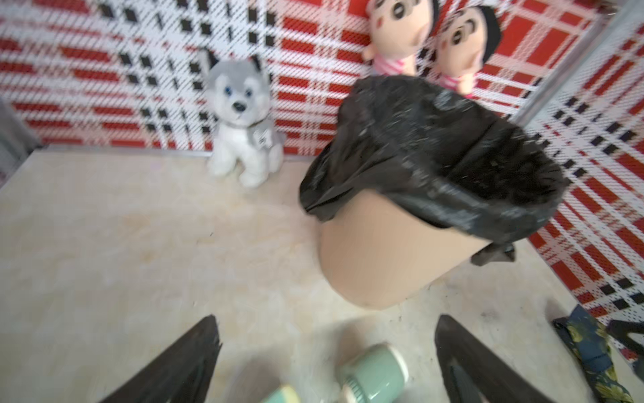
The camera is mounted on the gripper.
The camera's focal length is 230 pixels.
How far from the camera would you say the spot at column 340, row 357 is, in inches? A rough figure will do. 13 in or so.
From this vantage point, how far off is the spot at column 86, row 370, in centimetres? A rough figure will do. Its depth is about 27 cm.
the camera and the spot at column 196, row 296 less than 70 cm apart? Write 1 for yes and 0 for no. 1
